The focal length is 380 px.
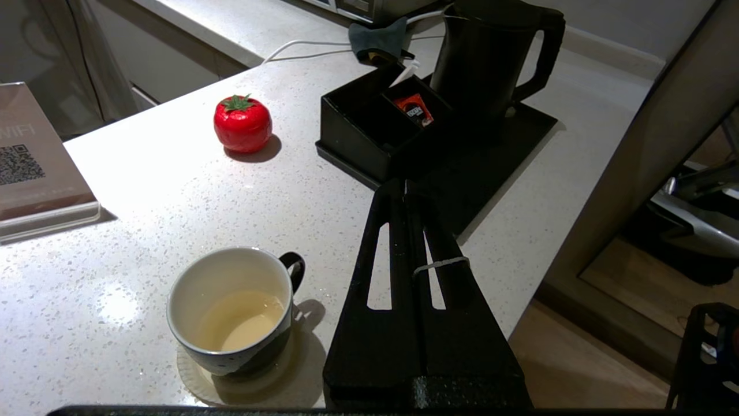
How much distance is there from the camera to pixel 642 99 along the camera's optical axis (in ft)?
2.487

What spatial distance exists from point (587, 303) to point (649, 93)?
0.723 m

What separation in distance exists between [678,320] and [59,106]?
254.6 cm

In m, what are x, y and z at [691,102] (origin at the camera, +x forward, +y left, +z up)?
(0.808, -0.694, 0.240)

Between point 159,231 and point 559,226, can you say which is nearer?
point 159,231

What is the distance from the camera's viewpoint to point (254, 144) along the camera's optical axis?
0.508 metres

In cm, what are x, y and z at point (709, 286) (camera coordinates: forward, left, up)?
(149.8, -135.8, -29.6)

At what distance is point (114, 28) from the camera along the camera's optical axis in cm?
113.3

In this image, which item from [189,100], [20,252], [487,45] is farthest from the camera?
[189,100]

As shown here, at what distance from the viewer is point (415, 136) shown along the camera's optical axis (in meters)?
0.488

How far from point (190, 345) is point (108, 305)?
17.4 centimetres

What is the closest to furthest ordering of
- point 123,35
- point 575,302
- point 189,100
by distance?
point 189,100, point 123,35, point 575,302

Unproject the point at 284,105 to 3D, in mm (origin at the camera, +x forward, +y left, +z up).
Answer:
(614, 143, 176)

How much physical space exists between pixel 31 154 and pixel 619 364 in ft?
5.202

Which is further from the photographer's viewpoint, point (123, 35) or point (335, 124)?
point (123, 35)

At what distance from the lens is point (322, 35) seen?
2.608ft

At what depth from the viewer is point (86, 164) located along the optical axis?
48.2cm

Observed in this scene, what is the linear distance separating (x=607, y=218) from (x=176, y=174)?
1092 mm

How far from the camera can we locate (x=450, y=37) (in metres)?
0.509

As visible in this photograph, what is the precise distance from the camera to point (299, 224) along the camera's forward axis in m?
0.460

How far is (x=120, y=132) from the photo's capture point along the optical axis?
53.0 centimetres

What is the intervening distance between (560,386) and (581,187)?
90.8 centimetres

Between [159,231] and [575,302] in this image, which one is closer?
[159,231]
